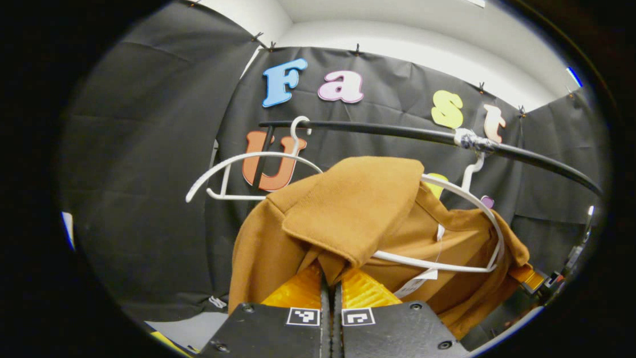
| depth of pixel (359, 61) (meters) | 0.76 |
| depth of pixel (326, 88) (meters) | 0.78 |
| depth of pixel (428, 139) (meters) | 0.20 |
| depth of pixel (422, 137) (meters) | 0.20 |
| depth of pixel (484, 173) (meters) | 0.58 |
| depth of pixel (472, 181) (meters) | 0.60 |
